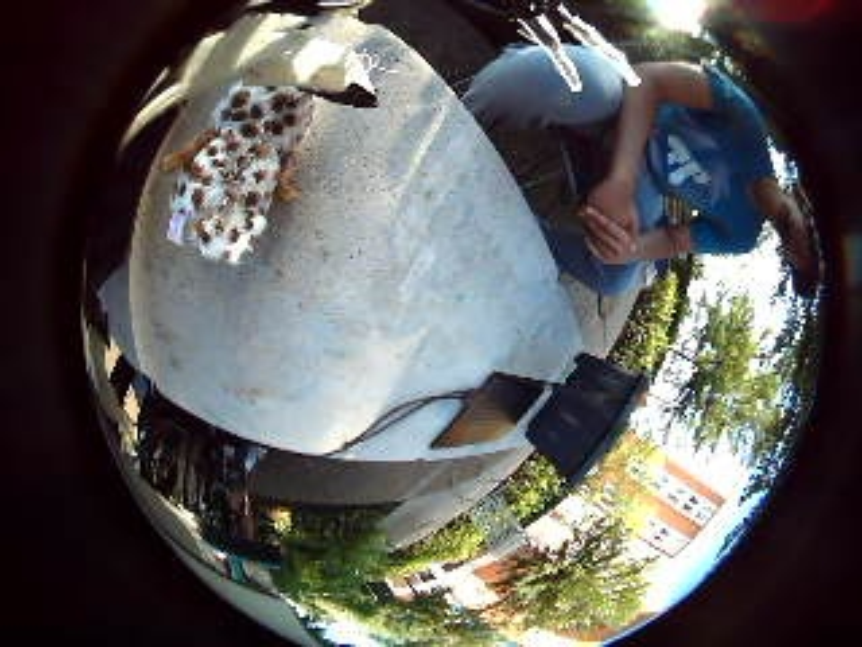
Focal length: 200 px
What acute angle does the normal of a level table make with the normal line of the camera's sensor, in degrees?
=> 38
